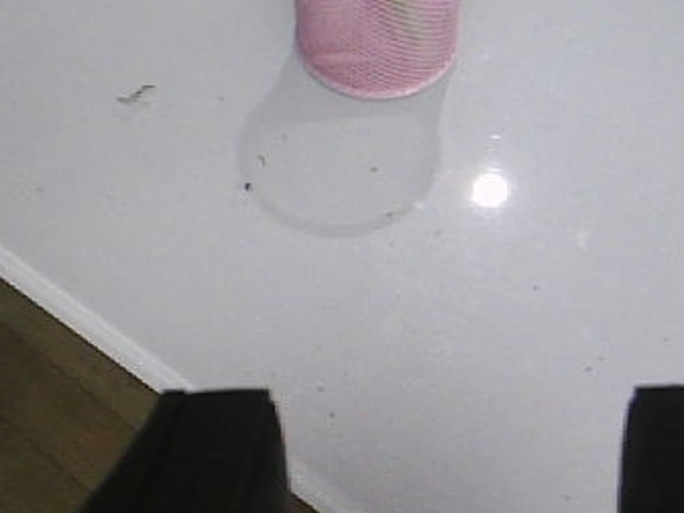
Is the gap between the camera and the surface at <90, 92> smaller than 700 mm? Write 1 for yes and 0 for no.
Answer:
1
Is the gap between the camera and the surface at <351, 202> smaller than 600 mm? Write 1 for yes and 0 for no.
Answer:
1
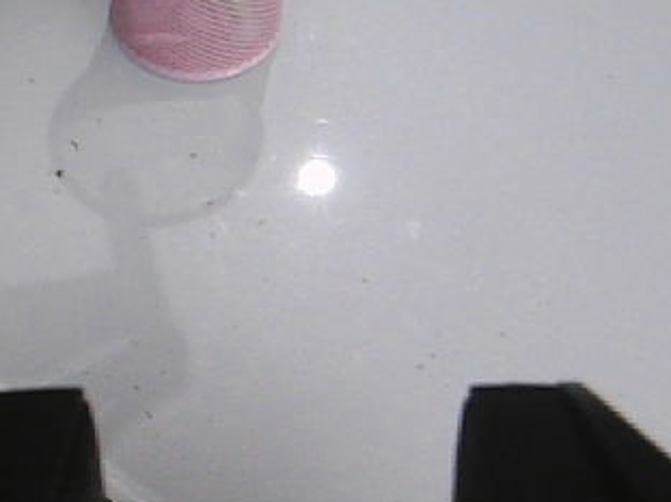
Is the gap between the camera and the surface at <423, 216> smaller than 840 mm? Write 1 for yes and 0 for no.
Answer:
1
Is the gap between the camera and the surface at <290, 18> smaller than 200 mm? Write 1 for yes and 0 for no.
Answer:
0
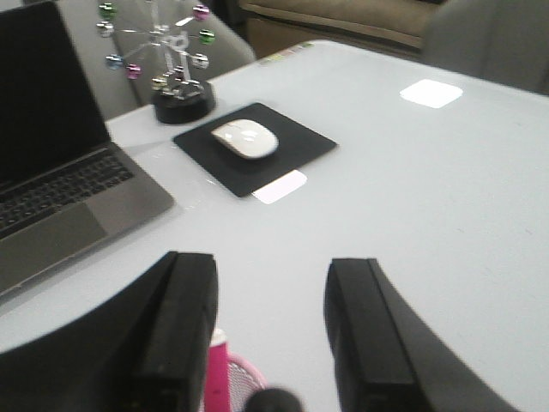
Is the gap between the camera and the surface at <340, 179> smaller than 760 mm? Write 1 for yes and 0 for no.
Answer:
1
Is the gap between the camera and the surface at <26, 109> smaller than 1200 mm? Write 1 for yes and 0 for no.
Answer:
1
